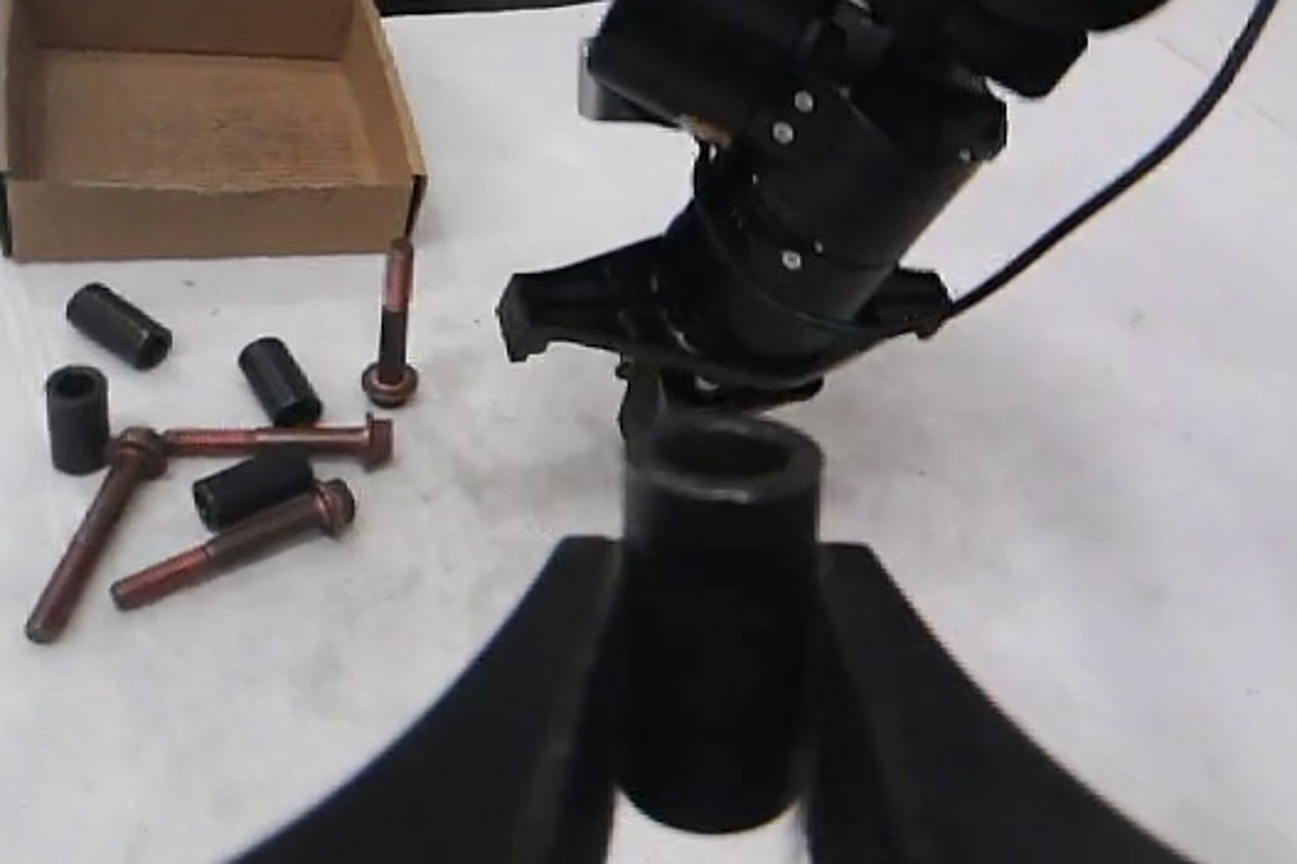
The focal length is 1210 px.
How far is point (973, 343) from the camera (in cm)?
57.5
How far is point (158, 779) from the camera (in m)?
0.329
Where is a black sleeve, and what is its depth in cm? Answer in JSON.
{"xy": [719, 481], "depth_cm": 10.5}
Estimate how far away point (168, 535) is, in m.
0.385
